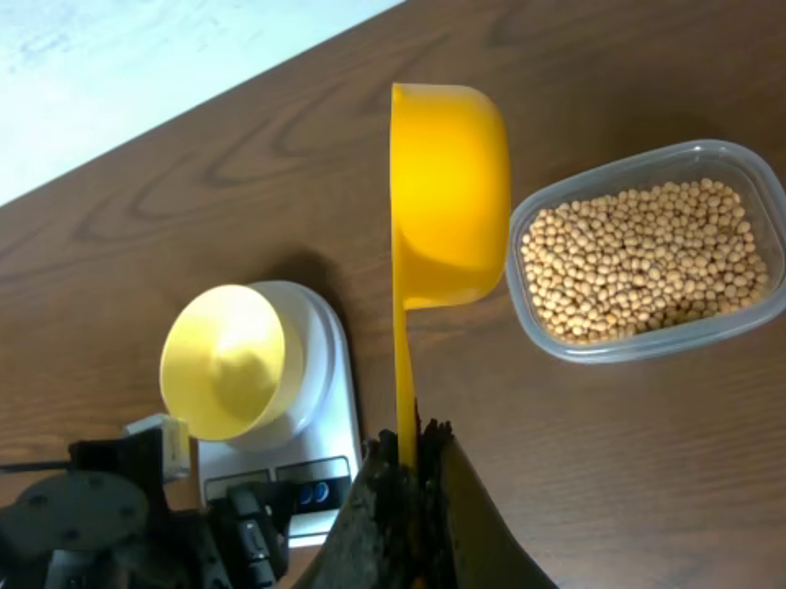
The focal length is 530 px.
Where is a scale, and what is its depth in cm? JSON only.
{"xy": [300, 450], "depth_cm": 42.7}
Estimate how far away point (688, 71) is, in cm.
40.7
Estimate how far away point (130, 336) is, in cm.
56.6
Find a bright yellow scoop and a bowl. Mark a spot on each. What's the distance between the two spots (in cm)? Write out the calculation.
Bright yellow scoop: at (449, 161), depth: about 10.6 cm
Bowl: at (719, 161), depth: about 31.6 cm
Offset across the image: about 18.9 cm
Depth offset = 31.6 - 10.6 = 21.0 cm
Total distance = sqrt(offset across the image^2 + depth offset^2) = sqrt(18.9^2 + 21.0^2) = 28.3 cm
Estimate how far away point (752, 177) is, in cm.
30.6
